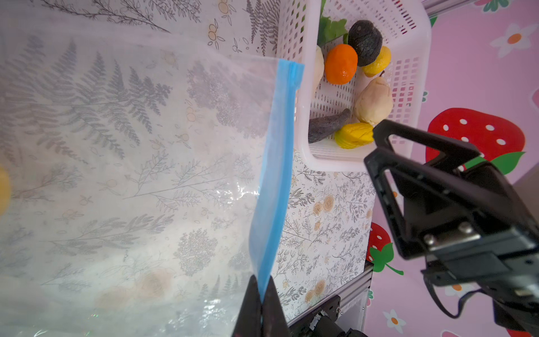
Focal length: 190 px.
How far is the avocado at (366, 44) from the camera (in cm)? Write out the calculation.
True span ≈ 7.2 cm
Edges: (356, 22), (374, 60)
Apparent span = √((374 - 356)² + (60 - 22)²) = 42 px
Depth = focal length × true span / apparent span = 190 × 7.2 / 42 = 32.6 cm
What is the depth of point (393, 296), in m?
0.606
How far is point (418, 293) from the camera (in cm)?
55.1
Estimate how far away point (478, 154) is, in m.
0.156
